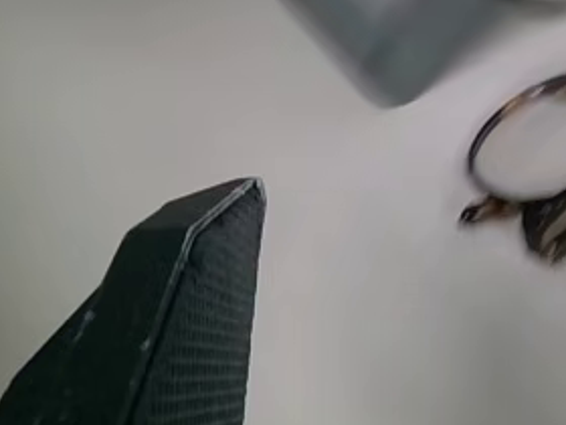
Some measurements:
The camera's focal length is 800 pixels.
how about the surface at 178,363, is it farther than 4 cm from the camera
Yes

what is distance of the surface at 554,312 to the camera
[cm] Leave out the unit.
19.0

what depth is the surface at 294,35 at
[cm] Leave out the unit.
26.0

